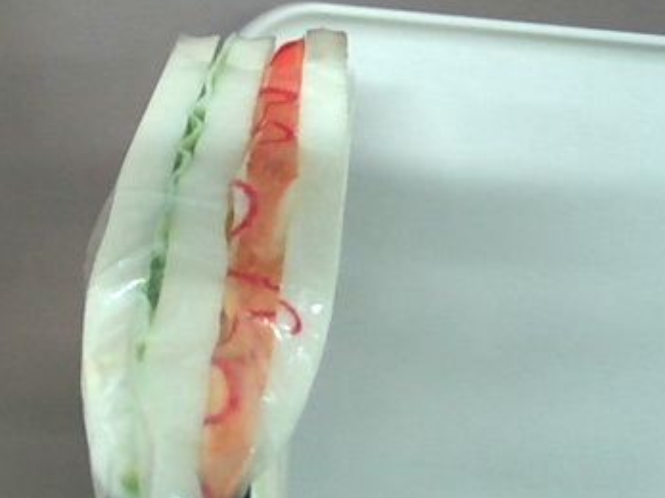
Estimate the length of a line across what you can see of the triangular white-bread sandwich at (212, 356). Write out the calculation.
True size: about 4.5 cm
Edge pixels: (83, 338), (316, 372)
Size in pixels = sqrt((316 - 83)^2 + (372 - 338)^2) = 235 px
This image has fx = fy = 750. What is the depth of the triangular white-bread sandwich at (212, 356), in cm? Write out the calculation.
Depth = focal length * true size / size in pixels = 750 * 4.5 / 235 = 14.4 cm
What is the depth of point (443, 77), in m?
0.271
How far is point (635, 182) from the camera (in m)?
0.275
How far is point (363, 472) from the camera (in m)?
0.314
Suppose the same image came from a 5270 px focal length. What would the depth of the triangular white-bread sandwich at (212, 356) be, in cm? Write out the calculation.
Depth = focal length * true size / size in pixels = 5270 * 4.5 / 235 = 100.9 cm
